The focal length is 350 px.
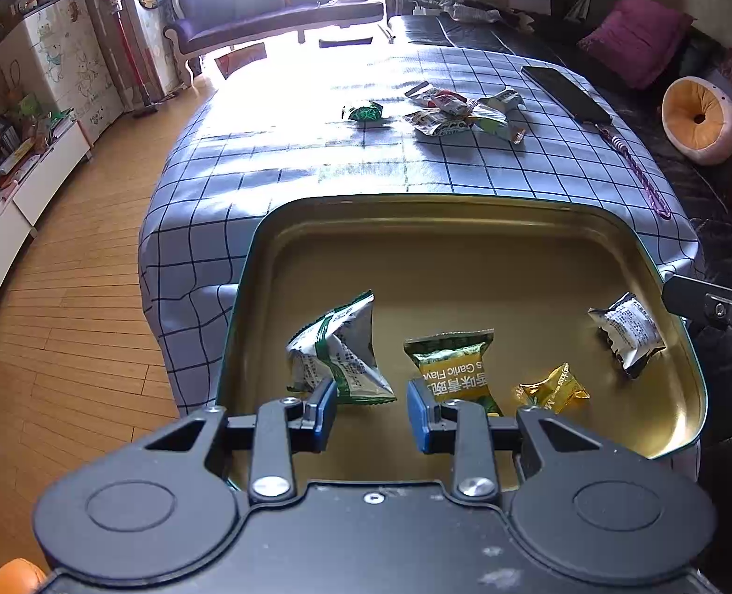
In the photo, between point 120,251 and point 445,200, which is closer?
point 445,200

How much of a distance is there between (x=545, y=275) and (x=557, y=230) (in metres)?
0.052

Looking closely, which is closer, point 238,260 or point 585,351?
point 585,351

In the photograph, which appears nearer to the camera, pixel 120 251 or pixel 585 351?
pixel 585 351

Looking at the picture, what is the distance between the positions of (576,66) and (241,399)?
1.741 meters

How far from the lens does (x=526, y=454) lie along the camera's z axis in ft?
0.241

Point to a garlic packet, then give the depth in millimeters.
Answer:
[454,364], 182 millimeters

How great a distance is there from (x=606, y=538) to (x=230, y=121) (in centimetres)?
49.0

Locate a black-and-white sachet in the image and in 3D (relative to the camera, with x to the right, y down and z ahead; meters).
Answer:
(630, 329), at (0.177, 0.021, 0.185)

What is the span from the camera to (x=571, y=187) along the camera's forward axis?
302 mm

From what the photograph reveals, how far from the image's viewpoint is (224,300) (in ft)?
0.911

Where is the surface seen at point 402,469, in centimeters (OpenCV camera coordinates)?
(2.0, 9.7, 17.8)

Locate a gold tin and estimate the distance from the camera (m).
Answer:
(461, 219), 0.267 m

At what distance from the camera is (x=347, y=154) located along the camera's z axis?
1.091 feet

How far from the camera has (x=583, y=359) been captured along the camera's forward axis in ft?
0.671

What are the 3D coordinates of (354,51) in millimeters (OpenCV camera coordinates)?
(-22, -416, 485)

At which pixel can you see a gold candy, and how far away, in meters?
[552, 392], 0.174 meters

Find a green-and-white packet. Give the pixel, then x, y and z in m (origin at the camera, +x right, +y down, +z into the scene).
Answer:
(339, 355), at (-0.014, 0.030, 0.180)

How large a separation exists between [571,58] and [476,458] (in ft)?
6.112

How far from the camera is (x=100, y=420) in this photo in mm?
765

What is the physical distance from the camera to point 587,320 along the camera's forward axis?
0.724 feet

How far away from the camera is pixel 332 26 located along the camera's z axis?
1.991 metres
